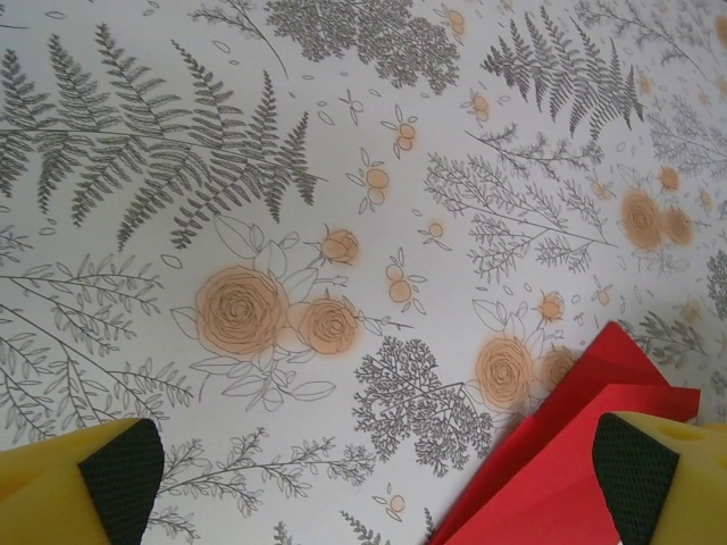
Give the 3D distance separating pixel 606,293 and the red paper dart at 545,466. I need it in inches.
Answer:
4.9 inches
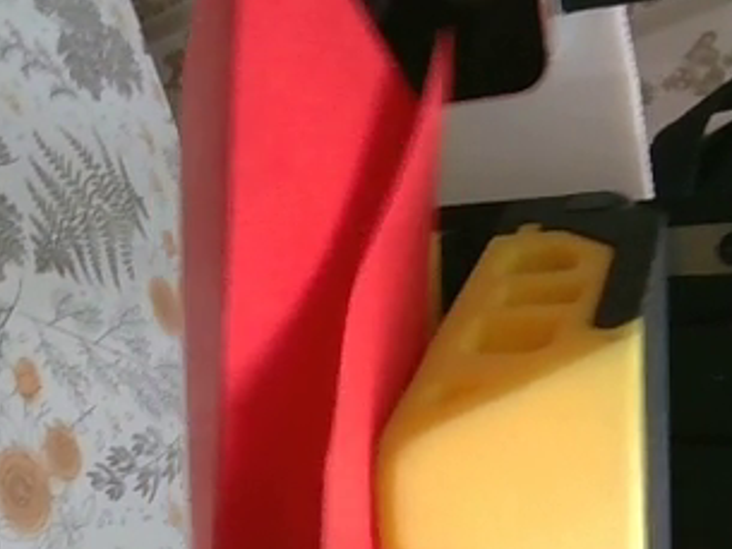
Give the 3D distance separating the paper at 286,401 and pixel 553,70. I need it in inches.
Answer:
4.0 inches
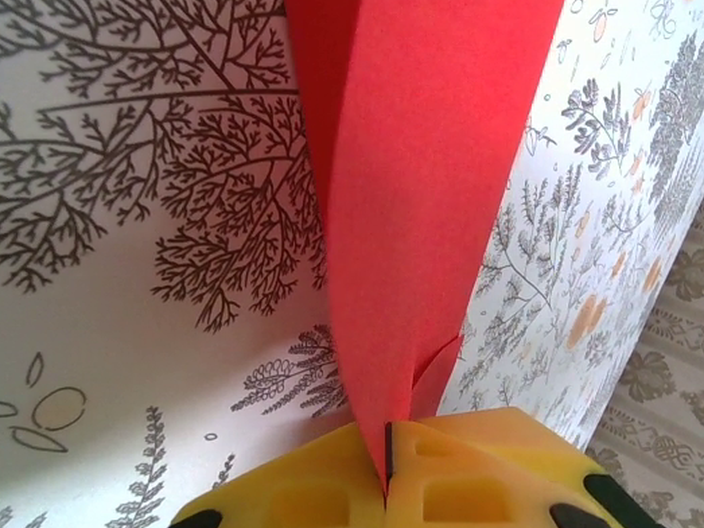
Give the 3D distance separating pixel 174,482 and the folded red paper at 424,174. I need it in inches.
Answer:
3.2 inches
